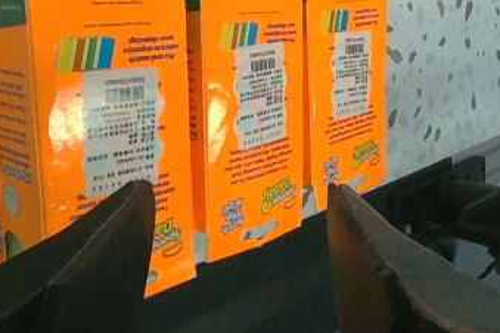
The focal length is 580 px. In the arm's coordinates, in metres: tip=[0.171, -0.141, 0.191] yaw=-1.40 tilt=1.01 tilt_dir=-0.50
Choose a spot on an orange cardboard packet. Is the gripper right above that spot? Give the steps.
Orange cardboard packet: pixel (247, 28)
Going straight down, the gripper lands at: (67, 139)
Error right in the picture ≈ 0.090 m
Error up in the picture ≈ 0.041 m
Picture right, in the arm's axes = (cos(yaw), sin(yaw)) = (cos(-1.40), sin(-1.40)) = (0.170, -0.985)
Picture up, in the arm's axes = (-sin(yaw), cos(yaw)) = (0.985, 0.170)
Move = error right × picture right + error up × picture up = 0.090 × (0.170, -0.985) + 0.041 × (0.985, 0.170) = (0.056, -0.082) m
Target = tip + move = (0.171, -0.141) + (0.056, -0.082) = (0.227, -0.223) m
Length of the move = √(0.056² + (-0.082)²) = 0.099 m
Lined up (within 0.02 m)? 0.099 ≥ 0.02, so no
